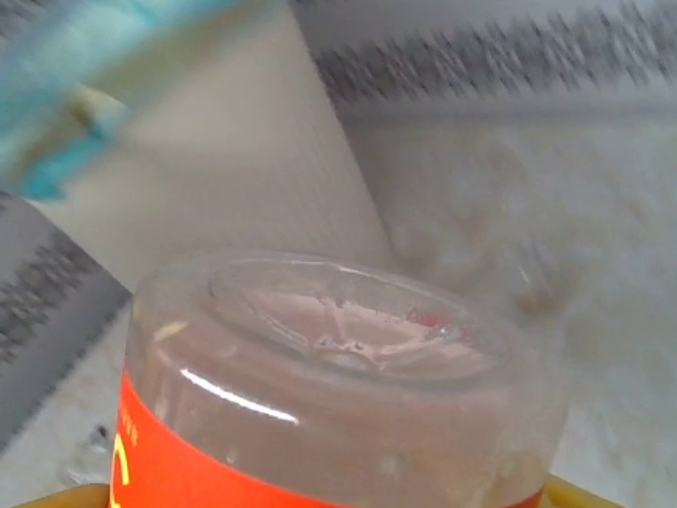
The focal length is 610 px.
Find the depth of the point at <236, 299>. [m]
0.081 m.
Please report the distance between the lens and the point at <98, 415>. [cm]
61.7 cm.
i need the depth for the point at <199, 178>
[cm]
39.0 cm.
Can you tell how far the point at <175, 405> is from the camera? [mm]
61 mm.
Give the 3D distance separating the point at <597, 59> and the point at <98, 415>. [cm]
59.8 cm.
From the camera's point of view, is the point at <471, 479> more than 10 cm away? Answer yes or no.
No.
